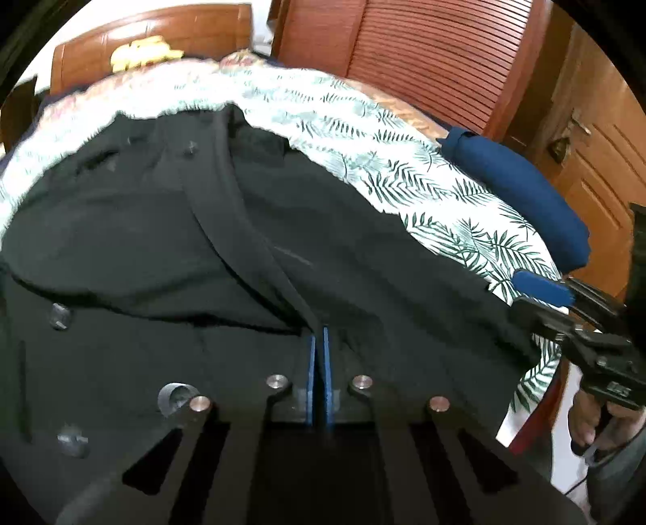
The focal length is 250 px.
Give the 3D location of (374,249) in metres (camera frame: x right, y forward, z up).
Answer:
(0.041, 0.195, 0.016)

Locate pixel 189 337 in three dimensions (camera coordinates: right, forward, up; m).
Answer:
(-0.081, 0.133, -0.042)

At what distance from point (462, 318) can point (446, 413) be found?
4.69 inches

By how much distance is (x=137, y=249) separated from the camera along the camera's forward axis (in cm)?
16.0

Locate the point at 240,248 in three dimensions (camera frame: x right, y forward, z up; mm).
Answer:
(-56, 163, 14)

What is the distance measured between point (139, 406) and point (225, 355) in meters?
0.065

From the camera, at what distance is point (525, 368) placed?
13.5cm

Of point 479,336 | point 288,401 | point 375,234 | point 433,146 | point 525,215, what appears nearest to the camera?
point 288,401

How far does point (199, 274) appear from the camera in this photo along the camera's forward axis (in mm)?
154

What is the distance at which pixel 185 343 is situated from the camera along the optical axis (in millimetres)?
131

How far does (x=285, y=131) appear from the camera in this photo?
0.381 metres

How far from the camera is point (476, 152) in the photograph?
331 millimetres

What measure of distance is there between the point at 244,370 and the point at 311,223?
0.131m

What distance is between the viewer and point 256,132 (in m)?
0.302

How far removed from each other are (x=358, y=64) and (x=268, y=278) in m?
1.065

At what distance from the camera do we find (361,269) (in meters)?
0.180

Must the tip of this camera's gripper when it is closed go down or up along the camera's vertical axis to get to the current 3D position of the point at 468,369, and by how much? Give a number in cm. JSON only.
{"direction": "down", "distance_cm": 3.4}

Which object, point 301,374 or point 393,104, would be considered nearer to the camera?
point 301,374

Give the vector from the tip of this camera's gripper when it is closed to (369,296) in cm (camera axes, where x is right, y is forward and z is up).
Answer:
(3.2, 3.3, 1.6)

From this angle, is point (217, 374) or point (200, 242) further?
point (200, 242)

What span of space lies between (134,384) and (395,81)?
1020mm

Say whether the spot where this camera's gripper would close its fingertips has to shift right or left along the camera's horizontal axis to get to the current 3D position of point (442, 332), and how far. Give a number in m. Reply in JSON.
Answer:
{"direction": "right", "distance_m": 0.084}

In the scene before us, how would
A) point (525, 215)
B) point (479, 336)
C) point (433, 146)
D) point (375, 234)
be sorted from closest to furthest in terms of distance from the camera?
point (479, 336)
point (375, 234)
point (525, 215)
point (433, 146)

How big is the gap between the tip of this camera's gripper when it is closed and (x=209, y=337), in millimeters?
69

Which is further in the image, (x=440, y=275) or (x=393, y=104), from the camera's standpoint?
(x=393, y=104)

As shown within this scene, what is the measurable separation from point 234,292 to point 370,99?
608mm

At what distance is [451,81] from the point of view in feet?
1.730
